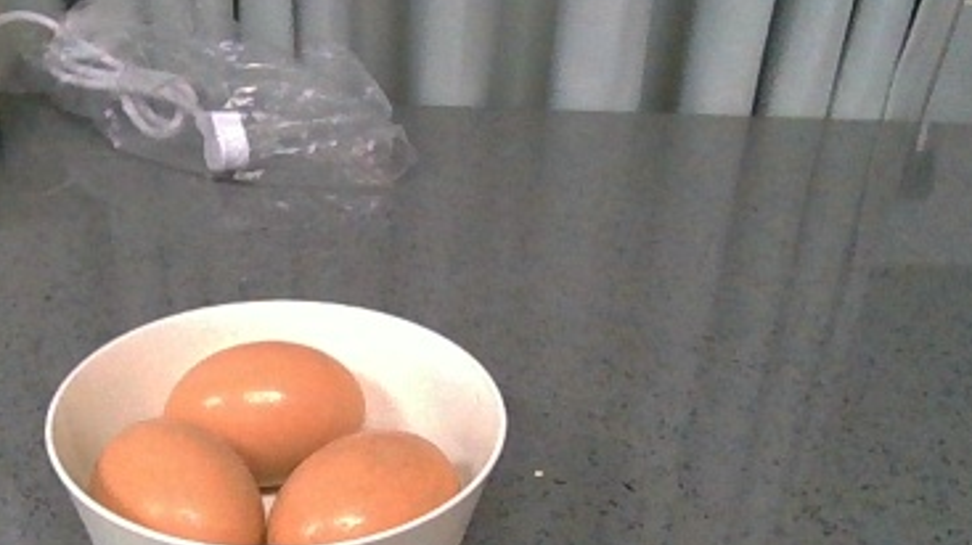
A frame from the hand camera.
**How long would the egg @ (366,482) be if I held it up to a ruler, in cm? Answer in a sentence.**
In real life, the egg @ (366,482) is about 4.7 centimeters long.

**Looking at this photo, what's the depth of the egg @ (366,482), in cm? Answer in a sentence.**
The camera is separated from the egg @ (366,482) by 25.3 centimeters.

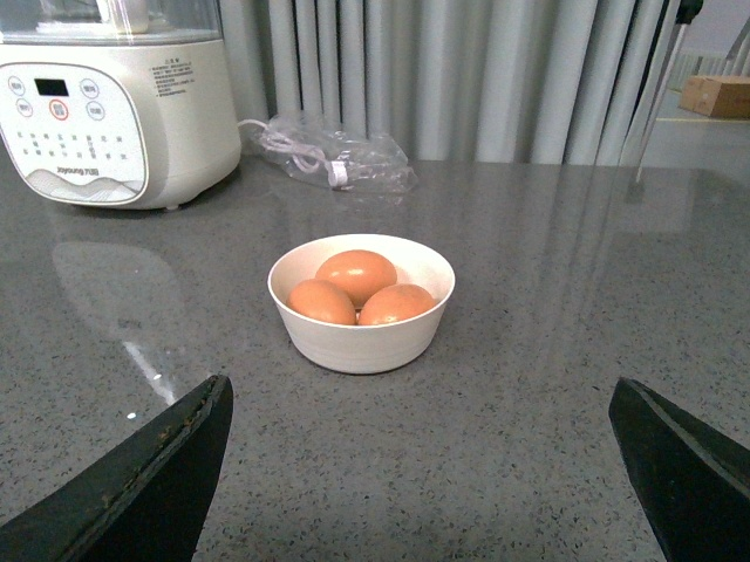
**Looking at this photo, what's the depth of the egg @ (402,301), in cm? Answer in a sentence.**
The camera is separated from the egg @ (402,301) by 27.9 centimeters.

